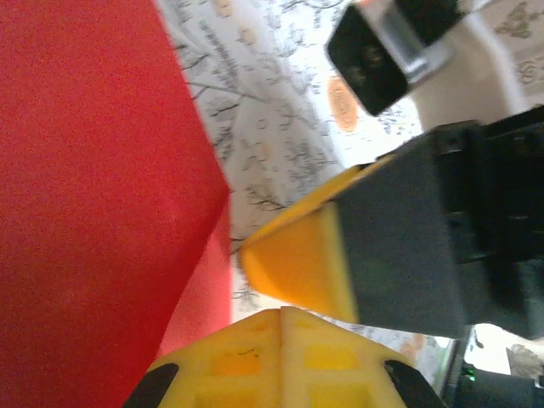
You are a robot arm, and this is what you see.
Q1. Please report the left/right offset of the spot seen at column 94, row 195 from the gripper. [m]
A1. left 0.05 metres

Q2. How far vertically does the spot seen at column 94, row 195 sit from the gripper's forward line, in the gripper's own frame (m)?
A2. up 0.03 metres

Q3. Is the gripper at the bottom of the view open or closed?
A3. The gripper is closed, with its yellow fingers together.

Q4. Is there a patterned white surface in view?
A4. Yes, there is a white surface with a printed pattern.

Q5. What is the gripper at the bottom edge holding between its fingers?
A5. Nothing

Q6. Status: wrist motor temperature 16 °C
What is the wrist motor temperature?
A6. The wrist motor temperature is 16 °C.

